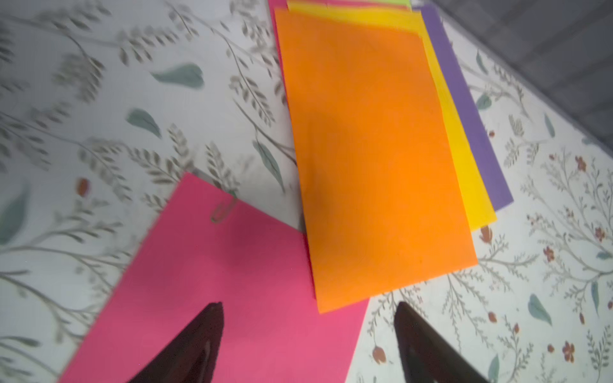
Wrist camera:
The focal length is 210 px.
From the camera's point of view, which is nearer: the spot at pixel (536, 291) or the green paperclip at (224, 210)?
green paperclip at (224, 210)

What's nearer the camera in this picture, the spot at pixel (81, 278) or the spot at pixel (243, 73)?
spot at pixel (81, 278)

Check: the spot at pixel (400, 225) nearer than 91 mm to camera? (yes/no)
No

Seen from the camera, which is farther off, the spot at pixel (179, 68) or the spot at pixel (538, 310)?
spot at pixel (538, 310)

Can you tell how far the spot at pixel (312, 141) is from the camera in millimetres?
164

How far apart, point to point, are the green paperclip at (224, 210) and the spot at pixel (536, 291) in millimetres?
285

